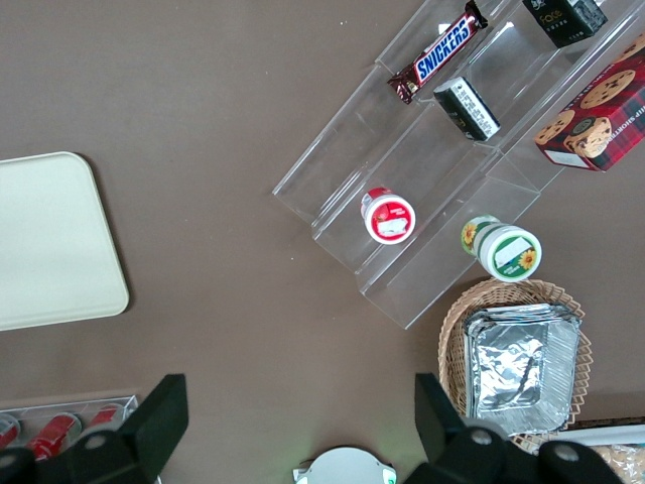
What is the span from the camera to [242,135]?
22.45 inches

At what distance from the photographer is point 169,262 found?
62.2 cm

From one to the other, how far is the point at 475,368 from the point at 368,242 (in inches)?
9.72

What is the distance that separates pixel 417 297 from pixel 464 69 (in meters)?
0.304

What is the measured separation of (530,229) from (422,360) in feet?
0.909

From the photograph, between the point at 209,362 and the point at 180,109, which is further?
the point at 209,362

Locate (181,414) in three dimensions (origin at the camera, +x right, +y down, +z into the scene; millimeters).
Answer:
(-50, 59, 136)

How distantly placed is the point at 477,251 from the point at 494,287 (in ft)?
0.760

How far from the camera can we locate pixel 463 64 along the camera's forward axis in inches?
20.38

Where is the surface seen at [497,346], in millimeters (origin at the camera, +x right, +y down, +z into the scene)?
(253, 161, 603)

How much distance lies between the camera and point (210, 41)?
53.4cm

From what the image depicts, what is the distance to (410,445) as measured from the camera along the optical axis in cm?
74.3

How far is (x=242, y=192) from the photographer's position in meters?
0.595

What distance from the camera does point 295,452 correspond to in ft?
2.394

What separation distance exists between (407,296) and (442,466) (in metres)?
0.469

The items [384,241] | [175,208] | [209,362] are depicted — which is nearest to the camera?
[384,241]

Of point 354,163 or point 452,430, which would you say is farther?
point 354,163

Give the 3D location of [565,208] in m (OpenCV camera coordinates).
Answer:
(0.363, -0.047, 0.617)

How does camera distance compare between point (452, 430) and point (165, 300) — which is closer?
point (452, 430)

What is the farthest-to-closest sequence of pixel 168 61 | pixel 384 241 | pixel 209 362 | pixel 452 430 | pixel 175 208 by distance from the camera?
pixel 209 362 > pixel 175 208 > pixel 168 61 > pixel 384 241 > pixel 452 430

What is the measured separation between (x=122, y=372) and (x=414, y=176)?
575 millimetres

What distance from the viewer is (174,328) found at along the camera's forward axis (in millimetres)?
654

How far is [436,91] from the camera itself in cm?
43.5
